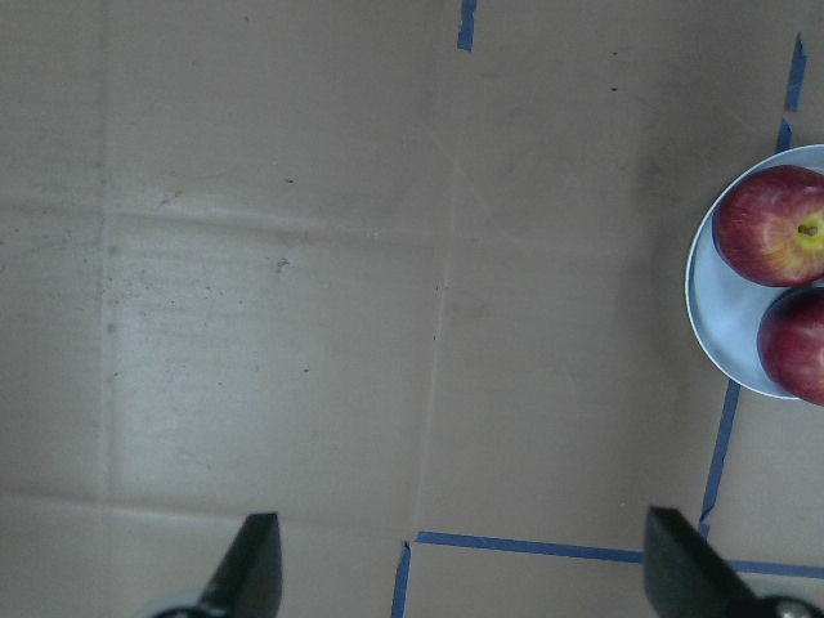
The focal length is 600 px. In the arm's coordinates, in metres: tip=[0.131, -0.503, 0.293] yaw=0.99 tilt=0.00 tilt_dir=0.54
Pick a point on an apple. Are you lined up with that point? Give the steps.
Apple: at (767, 222)
Going straight down, the gripper lands at: (430, 341)
Offset right in the image: about 0.211 m
Offset up in the image: about 0.083 m
Image right, in the arm's axes = (cos(yaw), sin(yaw)) = (cos(0.99), sin(0.99)) = (0.549, 0.836)
Image up, in the arm's axes = (-sin(yaw), cos(yaw)) = (-0.836, 0.549)
Move = offset right * image right + offset up * image up = 0.211 * (0.549, 0.836) + 0.083 * (-0.836, 0.549) = (0.046, 0.222) m
Goal = tip + move = (0.131, -0.503) + (0.046, 0.222) = (0.177, -0.281) m
Length of the move = sqrt(0.046^2 + 0.222^2) = 0.227 m
Lined up (within 0.02 m)? 0.227 >= 0.02, so no
